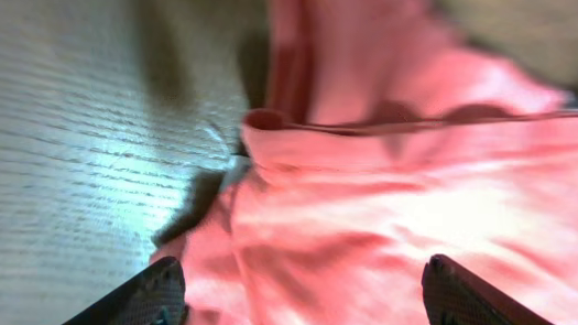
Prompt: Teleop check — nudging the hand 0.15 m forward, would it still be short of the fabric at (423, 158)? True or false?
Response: false

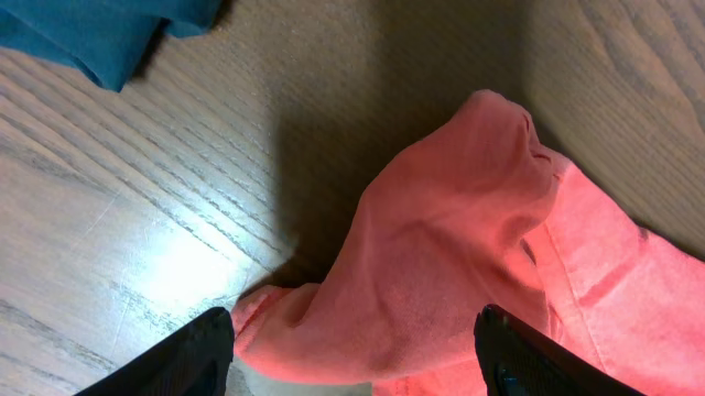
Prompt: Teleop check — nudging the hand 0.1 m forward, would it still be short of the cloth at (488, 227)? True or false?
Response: false

